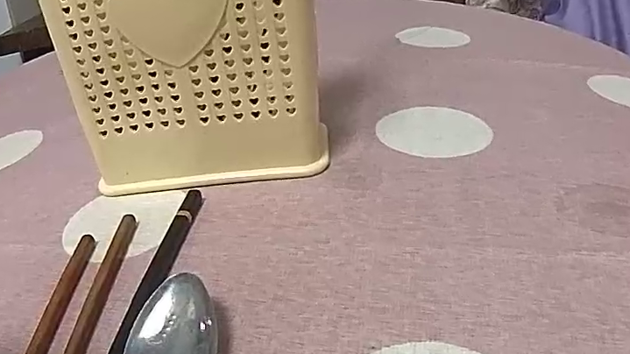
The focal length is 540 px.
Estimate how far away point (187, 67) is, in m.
0.25
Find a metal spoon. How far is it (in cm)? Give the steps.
Position in the image: (170, 347)
Edge pixels: (124, 350), (218, 333)
Size in pixels = √((218 - 124)² + (350 - 333)²) = 96 px
Actual size ≈ 3.4 cm
Depth = focal length × actual size / size in pixels = 540 × 3.4 / 96 = 19.1 cm
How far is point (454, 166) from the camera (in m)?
0.28
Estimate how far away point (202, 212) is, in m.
0.27
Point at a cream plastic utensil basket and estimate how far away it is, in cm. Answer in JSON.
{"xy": [175, 3], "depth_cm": 22.4}
